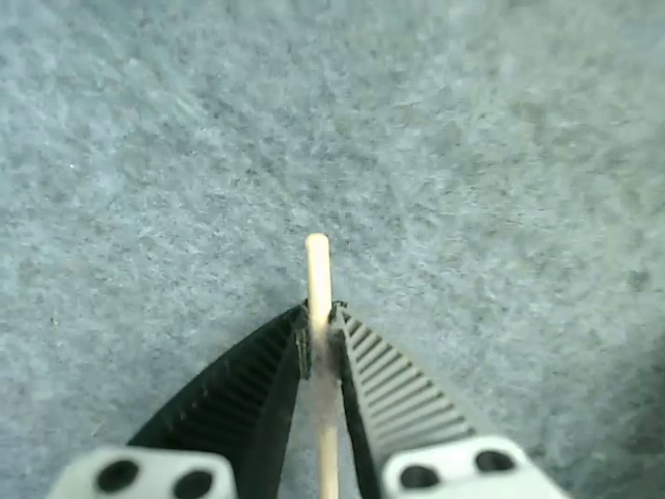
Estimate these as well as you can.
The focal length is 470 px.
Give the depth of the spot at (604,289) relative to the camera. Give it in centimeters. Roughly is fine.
14 cm
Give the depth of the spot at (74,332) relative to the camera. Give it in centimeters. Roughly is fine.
14 cm
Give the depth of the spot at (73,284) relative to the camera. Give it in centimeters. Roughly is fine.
14 cm
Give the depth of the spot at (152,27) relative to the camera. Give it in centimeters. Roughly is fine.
11 cm
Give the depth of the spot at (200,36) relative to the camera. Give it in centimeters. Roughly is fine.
11 cm
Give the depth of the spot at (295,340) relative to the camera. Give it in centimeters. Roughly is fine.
11 cm
